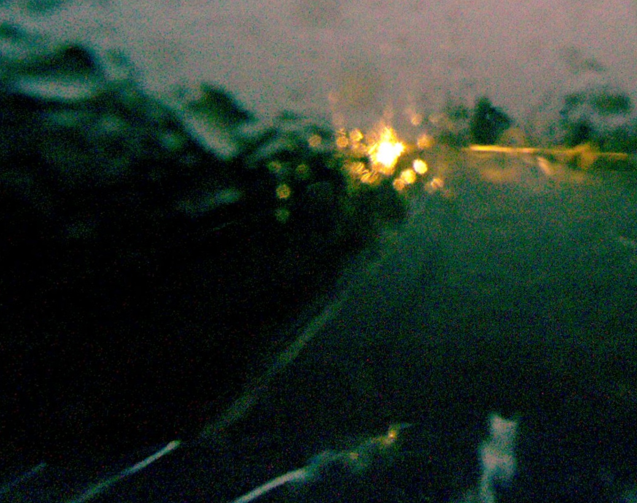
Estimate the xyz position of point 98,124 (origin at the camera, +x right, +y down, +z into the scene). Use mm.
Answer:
(-2083, -1304, 6480)

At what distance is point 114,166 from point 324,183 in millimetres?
7089

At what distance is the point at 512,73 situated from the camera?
2.61 metres

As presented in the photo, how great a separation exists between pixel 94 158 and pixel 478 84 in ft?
15.9

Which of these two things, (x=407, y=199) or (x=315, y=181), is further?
(x=407, y=199)

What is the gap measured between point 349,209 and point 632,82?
9.66m

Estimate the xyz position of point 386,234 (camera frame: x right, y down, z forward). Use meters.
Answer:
(1.23, -0.27, 10.36)

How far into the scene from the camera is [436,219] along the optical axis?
464 inches

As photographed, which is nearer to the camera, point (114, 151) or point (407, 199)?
point (114, 151)

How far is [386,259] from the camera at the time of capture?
8231 millimetres

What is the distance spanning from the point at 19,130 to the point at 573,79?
4.86 m

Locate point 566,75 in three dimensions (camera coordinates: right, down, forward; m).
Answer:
(1.35, -0.95, 2.82)

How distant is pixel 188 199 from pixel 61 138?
1.94m

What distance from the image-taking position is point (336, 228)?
34.9 ft

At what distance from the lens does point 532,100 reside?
2.68 m

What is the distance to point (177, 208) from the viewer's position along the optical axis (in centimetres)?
771

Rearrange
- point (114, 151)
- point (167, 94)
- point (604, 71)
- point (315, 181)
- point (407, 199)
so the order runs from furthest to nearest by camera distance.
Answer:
point (167, 94) → point (407, 199) → point (315, 181) → point (114, 151) → point (604, 71)

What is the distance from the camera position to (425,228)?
10434 mm

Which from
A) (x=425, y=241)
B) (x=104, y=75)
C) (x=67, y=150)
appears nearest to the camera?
(x=67, y=150)

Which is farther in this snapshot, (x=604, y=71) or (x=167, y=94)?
(x=167, y=94)

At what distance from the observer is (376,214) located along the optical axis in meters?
12.4

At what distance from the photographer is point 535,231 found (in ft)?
29.7

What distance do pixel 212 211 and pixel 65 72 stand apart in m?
48.4
